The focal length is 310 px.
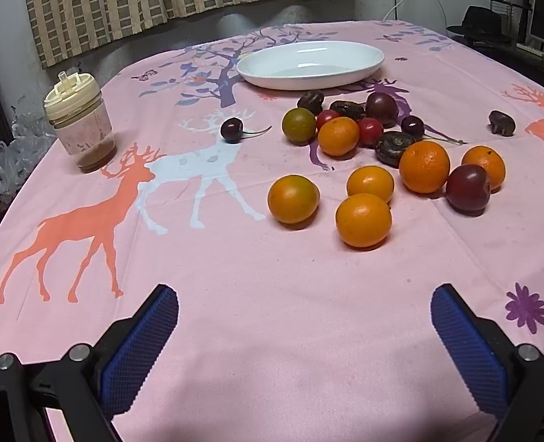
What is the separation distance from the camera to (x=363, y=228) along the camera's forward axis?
0.195 metres

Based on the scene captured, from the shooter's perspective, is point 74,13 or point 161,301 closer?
point 161,301

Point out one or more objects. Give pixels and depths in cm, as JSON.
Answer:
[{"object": "cherry", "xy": [232, 129], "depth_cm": 34.0}, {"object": "lidded jar", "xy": [80, 123], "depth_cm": 31.8}, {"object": "dark plum", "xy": [467, 188], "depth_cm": 20.0}, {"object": "empty white plate", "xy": [311, 64], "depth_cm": 52.0}, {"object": "desk", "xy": [258, 323], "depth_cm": 18.0}, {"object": "green tomato", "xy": [299, 126], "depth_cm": 31.0}]

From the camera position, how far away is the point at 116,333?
8.1 cm

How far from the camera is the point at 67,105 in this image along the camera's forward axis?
11.75 inches

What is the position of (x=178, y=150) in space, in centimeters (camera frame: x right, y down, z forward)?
(-11.5, -8.3, 35.5)

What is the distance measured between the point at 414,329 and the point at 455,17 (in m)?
1.646

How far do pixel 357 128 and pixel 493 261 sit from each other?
0.178 m

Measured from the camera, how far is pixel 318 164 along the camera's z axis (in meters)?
0.294

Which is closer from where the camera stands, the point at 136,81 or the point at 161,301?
the point at 161,301

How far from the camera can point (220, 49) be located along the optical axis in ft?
2.259

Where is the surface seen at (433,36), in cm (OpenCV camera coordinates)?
(39.2, -45.6, 58.7)

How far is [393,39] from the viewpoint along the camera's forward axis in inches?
24.33

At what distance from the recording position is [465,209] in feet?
0.678

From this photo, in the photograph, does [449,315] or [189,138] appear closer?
[449,315]

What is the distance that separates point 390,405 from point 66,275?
269 mm

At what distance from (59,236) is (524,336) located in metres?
0.401

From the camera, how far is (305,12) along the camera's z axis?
3.582 ft
